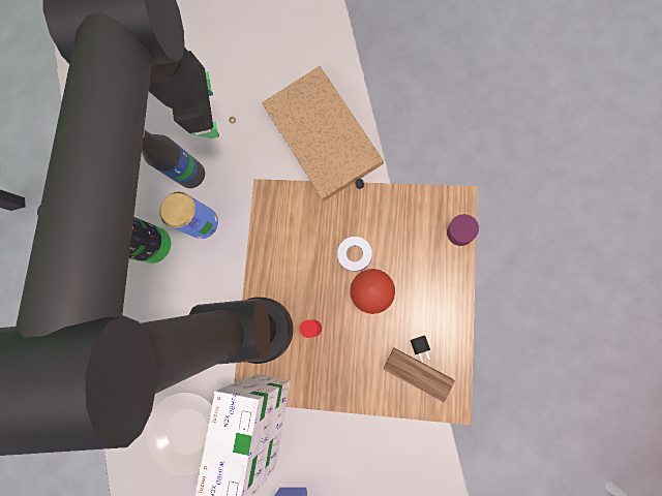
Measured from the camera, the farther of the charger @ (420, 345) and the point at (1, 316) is the point at (1, 316).
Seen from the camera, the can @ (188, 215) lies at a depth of 32.5 inches.
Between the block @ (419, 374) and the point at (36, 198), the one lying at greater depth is the point at (36, 198).
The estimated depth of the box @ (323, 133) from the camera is 36.2 inches.
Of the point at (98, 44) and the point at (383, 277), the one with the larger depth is the point at (383, 277).
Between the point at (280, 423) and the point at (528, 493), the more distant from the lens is the point at (528, 493).
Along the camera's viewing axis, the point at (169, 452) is 34.7 inches out.
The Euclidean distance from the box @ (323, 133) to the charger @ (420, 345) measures 17.4 inches.
